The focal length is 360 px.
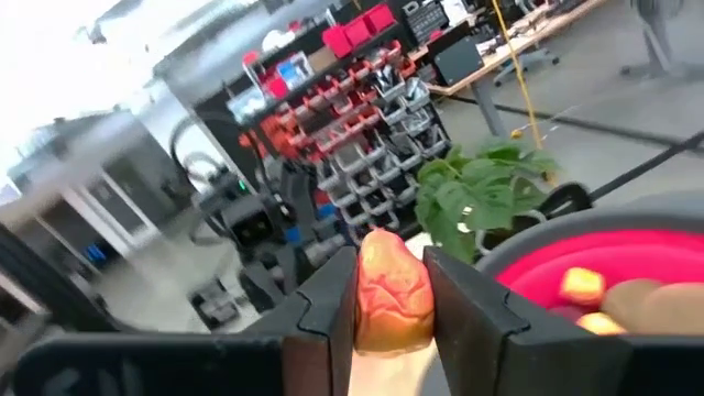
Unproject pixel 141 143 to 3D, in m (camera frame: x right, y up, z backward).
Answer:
(-3.119, 0.808, -5.145)

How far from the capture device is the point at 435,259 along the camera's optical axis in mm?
95

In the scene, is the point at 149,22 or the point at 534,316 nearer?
the point at 534,316

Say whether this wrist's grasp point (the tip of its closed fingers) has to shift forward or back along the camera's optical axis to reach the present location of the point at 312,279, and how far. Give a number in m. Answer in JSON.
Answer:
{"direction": "back", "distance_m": 0.029}

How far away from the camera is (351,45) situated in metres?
1.985

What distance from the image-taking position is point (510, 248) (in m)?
0.278

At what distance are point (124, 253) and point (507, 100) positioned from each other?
19.025 feet

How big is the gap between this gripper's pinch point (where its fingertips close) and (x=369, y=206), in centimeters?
212.8

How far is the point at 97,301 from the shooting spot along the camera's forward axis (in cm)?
58.8

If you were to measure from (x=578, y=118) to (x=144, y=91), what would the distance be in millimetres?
5314

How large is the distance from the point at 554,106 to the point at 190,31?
4347 millimetres

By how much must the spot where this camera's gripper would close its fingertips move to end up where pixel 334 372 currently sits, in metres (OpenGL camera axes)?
(-0.014, -0.013, 0.046)

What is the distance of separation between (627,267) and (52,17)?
4569mm

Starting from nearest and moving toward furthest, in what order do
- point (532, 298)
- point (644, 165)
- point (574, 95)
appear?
point (532, 298)
point (644, 165)
point (574, 95)

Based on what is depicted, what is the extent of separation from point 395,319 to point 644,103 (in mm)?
3043

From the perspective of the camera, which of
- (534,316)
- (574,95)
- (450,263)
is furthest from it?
(574,95)

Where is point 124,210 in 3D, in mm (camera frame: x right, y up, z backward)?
(-3458, -181, -5289)

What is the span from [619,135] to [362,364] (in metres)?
2.541

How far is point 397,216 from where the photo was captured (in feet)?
7.418

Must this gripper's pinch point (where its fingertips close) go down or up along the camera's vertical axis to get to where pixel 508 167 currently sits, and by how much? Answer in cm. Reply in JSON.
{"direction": "up", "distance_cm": 5.5}

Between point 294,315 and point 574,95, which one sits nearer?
point 294,315

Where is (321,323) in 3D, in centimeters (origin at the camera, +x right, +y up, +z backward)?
(-0.6, -2.1, -6.0)

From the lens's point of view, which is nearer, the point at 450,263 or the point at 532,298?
the point at 450,263

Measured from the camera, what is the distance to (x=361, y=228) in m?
2.276

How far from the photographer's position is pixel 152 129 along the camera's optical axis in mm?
5136

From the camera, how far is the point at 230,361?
1.35 inches

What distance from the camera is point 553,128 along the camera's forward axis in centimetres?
282.4
